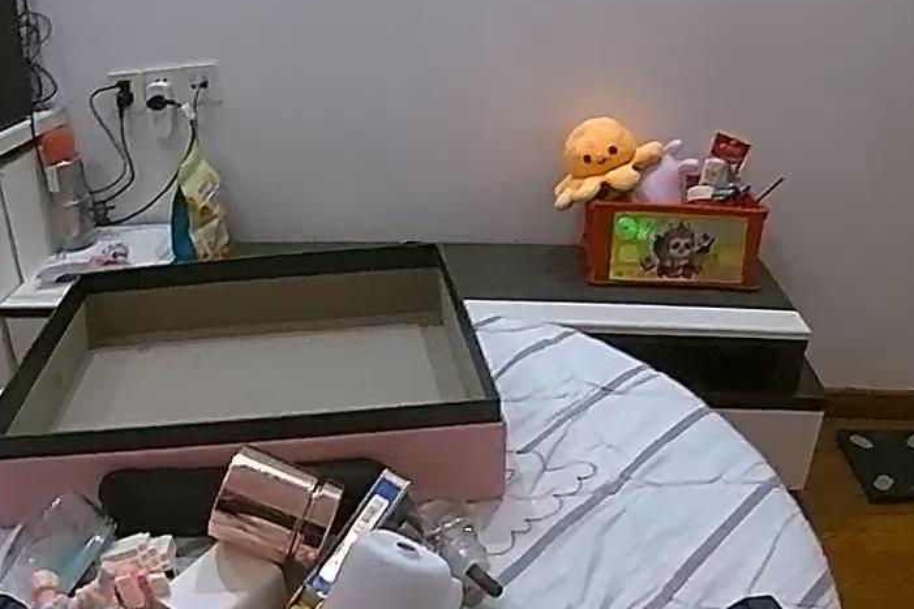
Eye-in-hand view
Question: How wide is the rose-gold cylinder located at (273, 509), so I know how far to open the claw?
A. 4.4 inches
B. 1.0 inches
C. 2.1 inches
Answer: C

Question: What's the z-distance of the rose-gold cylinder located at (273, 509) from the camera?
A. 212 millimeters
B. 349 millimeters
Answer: B

